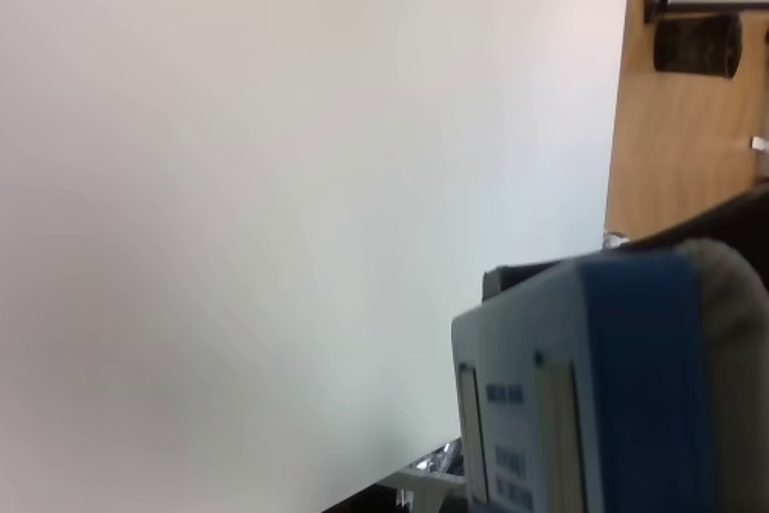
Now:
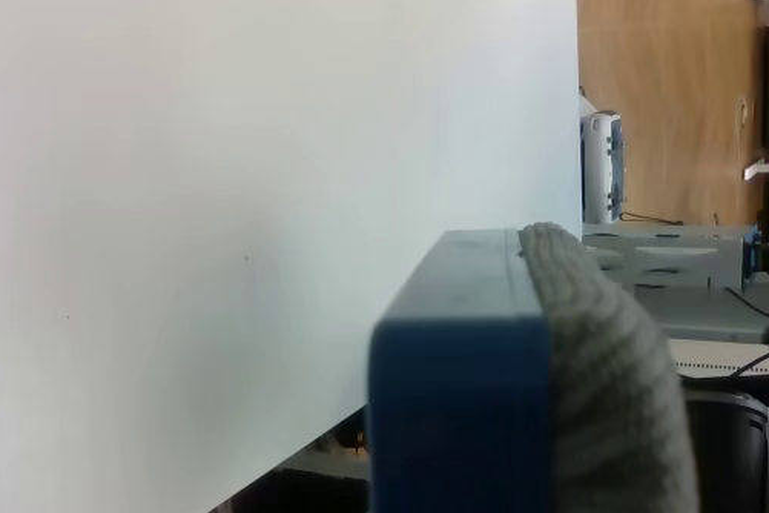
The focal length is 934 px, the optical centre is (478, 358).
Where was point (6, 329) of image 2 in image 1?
[57, 353]
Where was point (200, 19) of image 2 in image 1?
[283, 85]
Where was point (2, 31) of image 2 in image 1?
[105, 66]
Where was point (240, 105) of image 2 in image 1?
[305, 171]
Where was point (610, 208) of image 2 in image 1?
hidden
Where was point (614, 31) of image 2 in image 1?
[623, 161]
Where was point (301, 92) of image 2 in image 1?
[361, 168]
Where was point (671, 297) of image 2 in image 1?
hidden
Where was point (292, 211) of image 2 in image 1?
[336, 279]
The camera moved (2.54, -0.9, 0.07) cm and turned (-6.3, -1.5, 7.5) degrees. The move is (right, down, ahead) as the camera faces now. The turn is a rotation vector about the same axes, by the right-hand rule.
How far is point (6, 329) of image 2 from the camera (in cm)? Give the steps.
In image 1: (57, 353)
Lens distortion: small
Without the rotation = (57, 353) rotated by (6.3, 1.5, -7.5) degrees = (81, 304)
Parallax in x = 81 - 6 = 75 px
Pixels from centre = 81 - 478 = -397 px
Depth = (focal length × move right - pixels from centre × move ahead) / parallax = (934 × 2.54 - (-397) × 0.07) / 75 = (2372.36 - (-27.79)) / 75 = 2400.15 / 75 = 32.0 cm
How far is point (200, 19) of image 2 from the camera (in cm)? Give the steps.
In image 1: (283, 85)
Lens distortion: small
Without the rotation = (283, 85) rotated by (6.3, 1.5, -7.5) degrees = (260, -1)
Parallax in x = 260 - 200 = 60 px
Pixels from centre = 260 - 478 = -218 px
Depth = (focal length × move right - pixels from centre × move ahead) / parallax = (934 × 2.54 - (-218) × 0.07) / 60 = (2372.36 - (-15.26)) / 60 = 2387.62 / 60 = 39.8 cm
